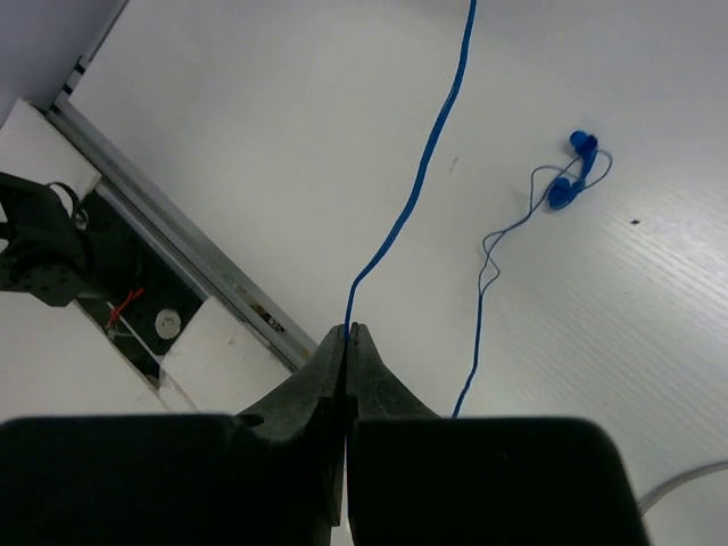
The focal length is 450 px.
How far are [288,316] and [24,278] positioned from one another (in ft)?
0.660

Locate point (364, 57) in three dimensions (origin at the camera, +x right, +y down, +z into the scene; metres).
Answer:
(-0.001, -0.192, 0.391)

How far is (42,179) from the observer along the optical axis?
51.1 centimetres

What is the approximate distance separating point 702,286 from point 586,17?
0.692ft

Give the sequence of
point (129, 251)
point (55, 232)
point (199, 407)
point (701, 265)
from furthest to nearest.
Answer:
point (129, 251), point (199, 407), point (55, 232), point (701, 265)

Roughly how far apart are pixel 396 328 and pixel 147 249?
269mm

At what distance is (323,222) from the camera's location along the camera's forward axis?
389mm

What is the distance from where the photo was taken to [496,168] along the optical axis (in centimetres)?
34.3

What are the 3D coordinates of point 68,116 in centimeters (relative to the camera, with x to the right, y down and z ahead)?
(-34.6, -18.6, 51.7)

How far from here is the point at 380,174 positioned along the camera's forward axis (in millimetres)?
375

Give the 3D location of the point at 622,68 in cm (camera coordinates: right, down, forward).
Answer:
(18.4, -14.9, 31.9)

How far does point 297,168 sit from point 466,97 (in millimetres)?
156

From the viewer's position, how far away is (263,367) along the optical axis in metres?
0.390

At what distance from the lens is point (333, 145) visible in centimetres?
39.3

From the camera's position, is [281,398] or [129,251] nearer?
[281,398]

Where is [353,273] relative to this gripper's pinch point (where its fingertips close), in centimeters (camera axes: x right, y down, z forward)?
(-0.6, -2.2, 22.5)

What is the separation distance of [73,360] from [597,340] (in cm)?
49.9

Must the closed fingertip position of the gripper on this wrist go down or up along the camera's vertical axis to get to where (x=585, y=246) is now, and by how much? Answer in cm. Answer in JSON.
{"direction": "up", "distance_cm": 4.0}

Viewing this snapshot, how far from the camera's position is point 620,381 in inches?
11.81

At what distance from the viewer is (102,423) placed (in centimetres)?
3.3

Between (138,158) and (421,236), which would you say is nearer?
(421,236)

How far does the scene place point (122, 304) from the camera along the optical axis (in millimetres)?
447

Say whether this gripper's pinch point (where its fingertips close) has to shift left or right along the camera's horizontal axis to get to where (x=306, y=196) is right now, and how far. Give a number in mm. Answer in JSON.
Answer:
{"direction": "left", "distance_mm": 47}

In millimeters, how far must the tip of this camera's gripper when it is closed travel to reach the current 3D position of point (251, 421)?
80

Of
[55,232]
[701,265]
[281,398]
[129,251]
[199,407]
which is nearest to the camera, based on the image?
[281,398]

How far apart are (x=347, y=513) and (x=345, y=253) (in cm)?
32.2
